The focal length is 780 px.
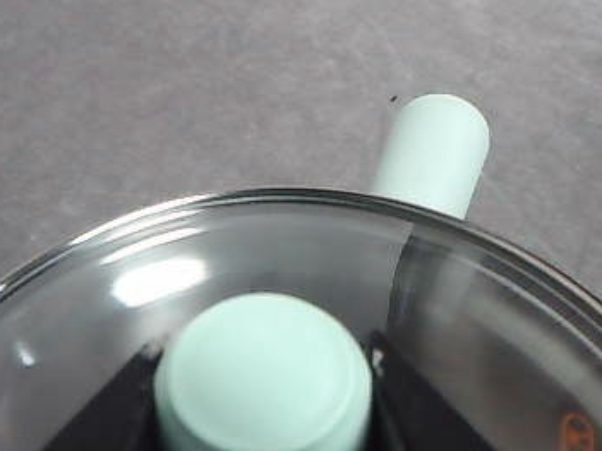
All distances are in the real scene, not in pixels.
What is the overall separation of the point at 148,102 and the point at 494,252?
0.300 m

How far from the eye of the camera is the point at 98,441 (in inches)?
3.56

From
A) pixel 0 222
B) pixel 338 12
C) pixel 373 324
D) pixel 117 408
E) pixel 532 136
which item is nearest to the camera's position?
pixel 117 408

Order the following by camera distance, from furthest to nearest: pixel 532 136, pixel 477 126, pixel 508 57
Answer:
1. pixel 508 57
2. pixel 532 136
3. pixel 477 126

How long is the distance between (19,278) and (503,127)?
1.032 ft

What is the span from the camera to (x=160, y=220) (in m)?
0.192

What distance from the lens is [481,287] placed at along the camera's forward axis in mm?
184

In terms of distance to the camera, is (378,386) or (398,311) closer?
(378,386)

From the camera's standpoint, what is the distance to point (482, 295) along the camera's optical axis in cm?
18.3

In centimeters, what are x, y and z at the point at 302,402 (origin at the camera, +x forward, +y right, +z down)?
(10.8, 0.0, 2.4)

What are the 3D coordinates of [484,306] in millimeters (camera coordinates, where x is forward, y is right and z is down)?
(182, 42, 18)

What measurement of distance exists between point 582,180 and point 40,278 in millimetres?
303

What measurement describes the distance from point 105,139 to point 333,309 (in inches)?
10.67

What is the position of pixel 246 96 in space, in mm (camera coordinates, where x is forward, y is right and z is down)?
(447, -32, -75)

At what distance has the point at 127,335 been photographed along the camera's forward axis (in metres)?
0.182

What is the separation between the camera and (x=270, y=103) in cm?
44.4

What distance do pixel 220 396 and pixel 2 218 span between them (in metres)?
0.304

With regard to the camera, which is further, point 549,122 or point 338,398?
point 549,122

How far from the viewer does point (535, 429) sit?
0.529ft

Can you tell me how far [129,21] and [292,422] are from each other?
17.24 inches

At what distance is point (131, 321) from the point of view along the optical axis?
18.3cm

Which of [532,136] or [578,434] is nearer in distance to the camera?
[578,434]

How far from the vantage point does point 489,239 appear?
18.7 centimetres
